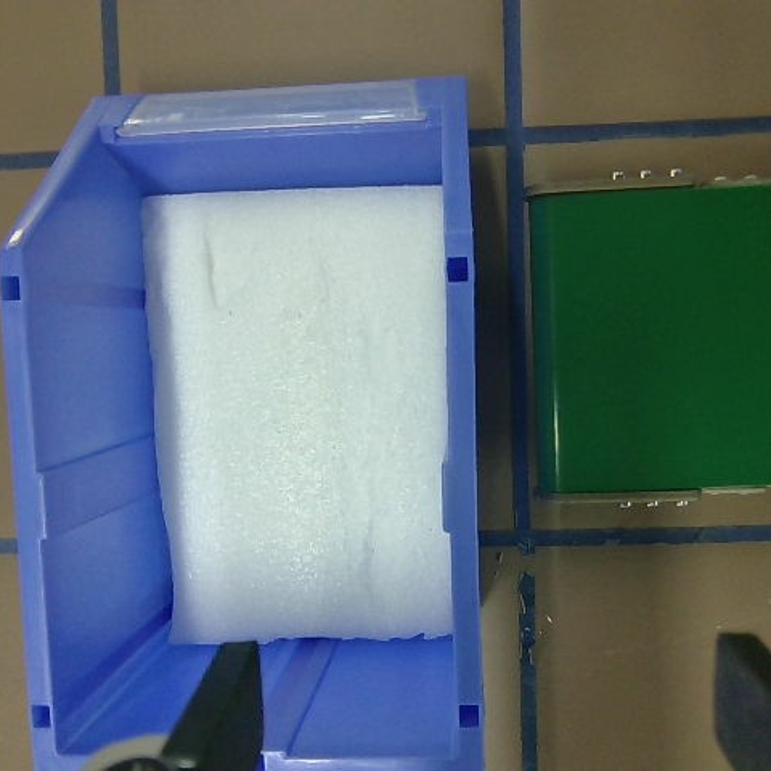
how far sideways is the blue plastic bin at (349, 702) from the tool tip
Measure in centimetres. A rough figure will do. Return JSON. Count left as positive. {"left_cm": 5}
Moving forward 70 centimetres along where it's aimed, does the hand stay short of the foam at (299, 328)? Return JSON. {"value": false}
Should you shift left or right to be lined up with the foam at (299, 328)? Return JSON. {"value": "left"}
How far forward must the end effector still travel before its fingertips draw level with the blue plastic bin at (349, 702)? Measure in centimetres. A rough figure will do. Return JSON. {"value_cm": 20}
